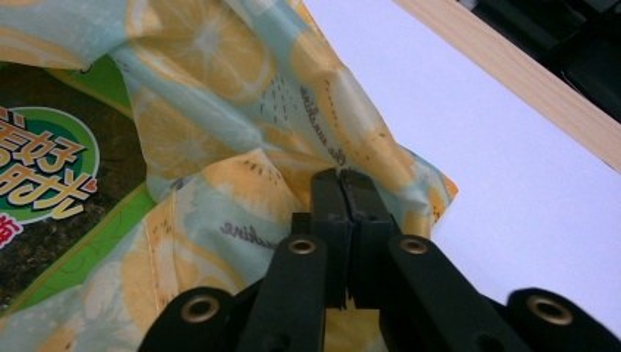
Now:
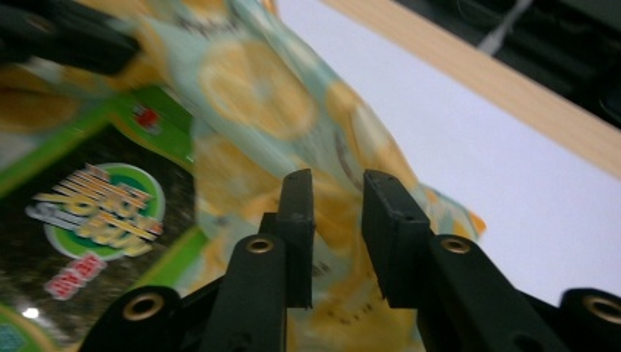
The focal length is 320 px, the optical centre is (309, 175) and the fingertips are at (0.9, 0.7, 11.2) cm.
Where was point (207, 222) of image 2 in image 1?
[156, 184]
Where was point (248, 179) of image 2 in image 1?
[203, 141]
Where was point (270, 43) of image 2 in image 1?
out of view
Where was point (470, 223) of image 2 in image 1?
[444, 187]
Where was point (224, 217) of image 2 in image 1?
[179, 180]
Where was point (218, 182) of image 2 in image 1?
[168, 143]
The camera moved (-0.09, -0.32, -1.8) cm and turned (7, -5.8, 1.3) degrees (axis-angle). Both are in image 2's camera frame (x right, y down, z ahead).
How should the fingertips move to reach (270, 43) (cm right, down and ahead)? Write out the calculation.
Match in image 1: out of view, so can't triangulate
Depth by eye ~ 14.4 cm
Right of the camera = (x - centre x) * depth / focal length = (270 - 309) * 14.4 / 320 = -1.8 cm
Down from the camera = (y - centre y) * depth / focal length = (43 - 175) * 14.4 / 320 = -5.9 cm
From the fingertips = (right, down, depth) - fingertips = (-1.8, -5.9, 14.4) - (0.9, 0.7, 11.2) = (-2.7, -6.6, 3.2) cm
Would closing now pinch that exact spot? no
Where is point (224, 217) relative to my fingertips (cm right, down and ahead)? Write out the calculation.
Match in image 1: (179, 180)
Lens distortion: small
Corrected for the turn = (179, 180) rotated by (-7, 5.8, -1.3) degrees = (215, 221)
Shift in x = 215 - 224 = -9 px, too small to triangulate
Depth by eye ~ 14.6 cm
Right of the camera = (x - centre x) * depth / focal length = (224 - 309) * 14.6 / 320 = -3.9 cm
Down from the camera = (y - centre y) * depth / focal length = (217 - 175) * 14.6 / 320 = 1.9 cm
From the fingertips = (right, down, depth) - fingertips = (-3.9, 1.9, 14.6) - (0.9, 0.7, 11.2) = (-4.8, 1.2, 3.4) cm
Would closing now pinch that exact spot? no
